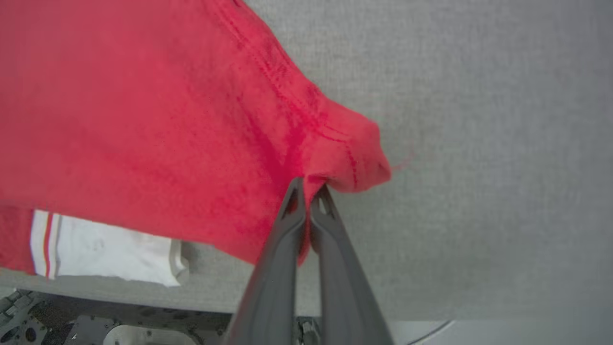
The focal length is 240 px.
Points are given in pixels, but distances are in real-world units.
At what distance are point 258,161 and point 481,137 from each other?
0.138m

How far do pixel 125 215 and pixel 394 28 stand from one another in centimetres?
21.6

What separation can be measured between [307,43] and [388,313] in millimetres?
178

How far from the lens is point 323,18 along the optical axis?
0.148 meters

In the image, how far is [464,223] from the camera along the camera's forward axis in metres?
0.141

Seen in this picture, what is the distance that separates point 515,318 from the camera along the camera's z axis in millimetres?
139

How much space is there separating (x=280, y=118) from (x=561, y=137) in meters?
0.176

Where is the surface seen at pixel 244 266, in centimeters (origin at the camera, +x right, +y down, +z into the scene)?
(-4.1, 6.4, 15.4)

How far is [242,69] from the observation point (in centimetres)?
14.7

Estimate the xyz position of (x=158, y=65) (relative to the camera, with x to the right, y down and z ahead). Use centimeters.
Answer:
(-9.8, -6.9, 15.2)

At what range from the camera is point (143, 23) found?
15.0 centimetres

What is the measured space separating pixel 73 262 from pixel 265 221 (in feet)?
0.471

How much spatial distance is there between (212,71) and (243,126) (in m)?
0.041

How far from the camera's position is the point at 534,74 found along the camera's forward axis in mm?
140

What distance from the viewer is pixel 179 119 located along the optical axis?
15.4 cm

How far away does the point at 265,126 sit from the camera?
0.482ft

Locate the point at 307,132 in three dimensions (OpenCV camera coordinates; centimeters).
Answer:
(0.1, -2.2, 14.1)

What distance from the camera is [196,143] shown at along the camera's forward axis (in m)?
0.153
